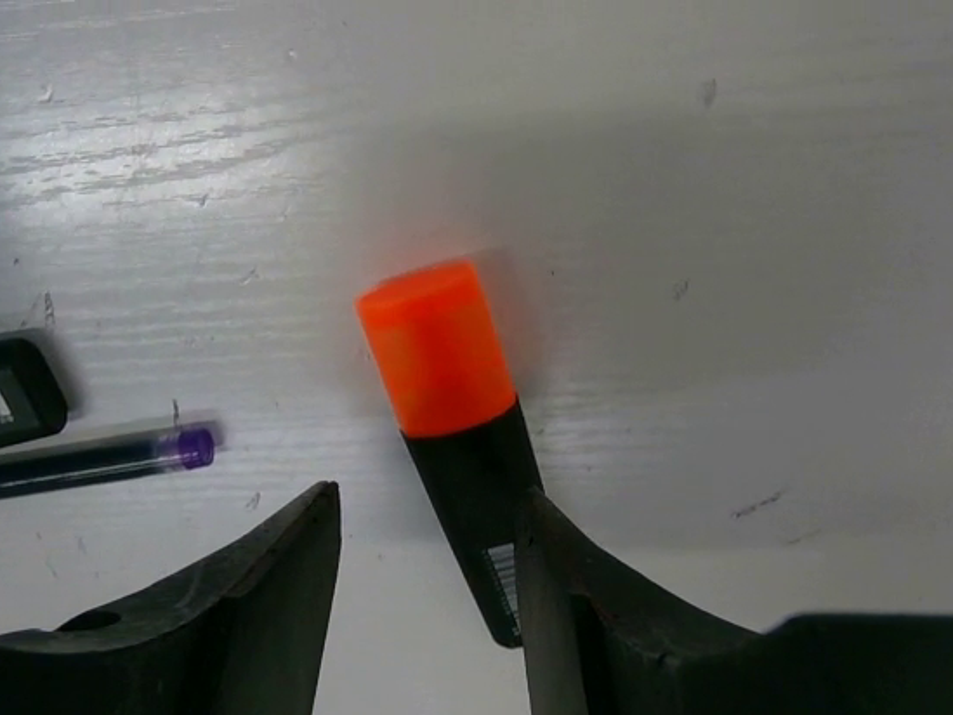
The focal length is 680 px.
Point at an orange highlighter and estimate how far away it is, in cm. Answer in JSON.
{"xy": [426, 320], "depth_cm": 13.7}
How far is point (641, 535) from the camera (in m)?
0.181
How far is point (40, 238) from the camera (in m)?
0.144
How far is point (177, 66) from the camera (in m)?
0.129
